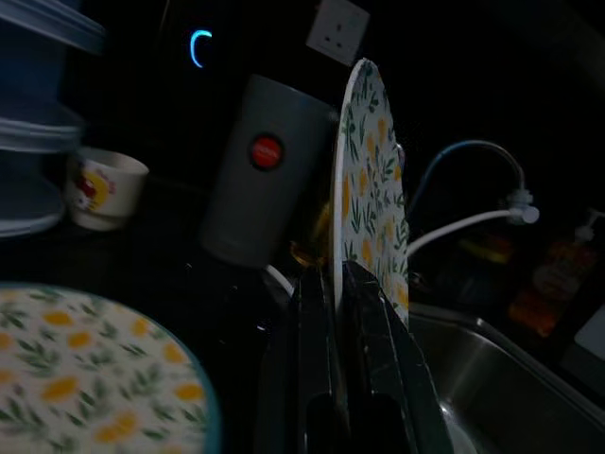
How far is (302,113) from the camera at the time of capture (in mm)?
462

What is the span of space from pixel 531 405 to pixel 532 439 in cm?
5.2

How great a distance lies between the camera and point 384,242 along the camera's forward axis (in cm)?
20.5

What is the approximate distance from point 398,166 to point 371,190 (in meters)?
0.051

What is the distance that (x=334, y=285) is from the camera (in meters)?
0.091

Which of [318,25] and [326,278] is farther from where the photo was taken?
[318,25]

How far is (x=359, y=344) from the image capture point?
7.4 cm

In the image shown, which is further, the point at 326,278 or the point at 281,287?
the point at 281,287

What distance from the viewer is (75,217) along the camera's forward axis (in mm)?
440

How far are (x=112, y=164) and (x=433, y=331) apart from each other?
59.3 centimetres

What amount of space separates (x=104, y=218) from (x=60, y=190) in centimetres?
7.0

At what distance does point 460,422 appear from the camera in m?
0.726

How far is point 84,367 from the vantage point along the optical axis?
0.232 m

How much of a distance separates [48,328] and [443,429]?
0.877 ft

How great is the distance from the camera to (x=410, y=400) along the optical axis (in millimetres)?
65

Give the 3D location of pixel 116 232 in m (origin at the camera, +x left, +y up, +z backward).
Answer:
(0.228, -0.008, -0.471)

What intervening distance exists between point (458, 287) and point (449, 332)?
0.389 feet

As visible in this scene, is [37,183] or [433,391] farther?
[37,183]

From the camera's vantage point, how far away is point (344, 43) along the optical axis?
58.2 centimetres

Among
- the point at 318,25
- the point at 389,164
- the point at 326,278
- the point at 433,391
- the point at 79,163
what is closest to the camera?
the point at 433,391

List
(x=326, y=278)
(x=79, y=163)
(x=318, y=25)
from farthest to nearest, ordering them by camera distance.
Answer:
(x=318, y=25) → (x=79, y=163) → (x=326, y=278)

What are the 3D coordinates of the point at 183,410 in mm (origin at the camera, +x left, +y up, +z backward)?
(71, -109, -227)

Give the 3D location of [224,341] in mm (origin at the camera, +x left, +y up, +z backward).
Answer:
(73, -106, -353)
